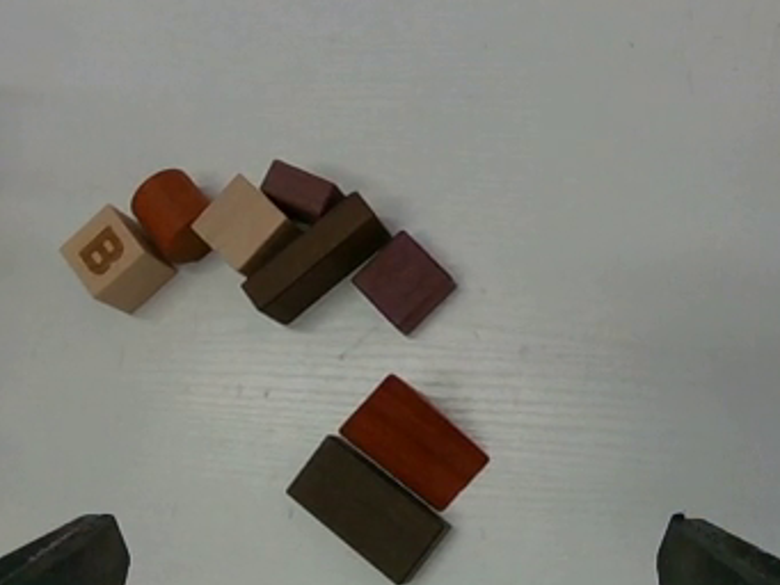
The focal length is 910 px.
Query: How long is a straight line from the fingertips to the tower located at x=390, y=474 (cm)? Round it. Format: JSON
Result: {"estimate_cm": 19}
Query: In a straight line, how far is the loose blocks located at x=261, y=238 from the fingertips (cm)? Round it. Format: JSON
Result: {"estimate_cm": 23}
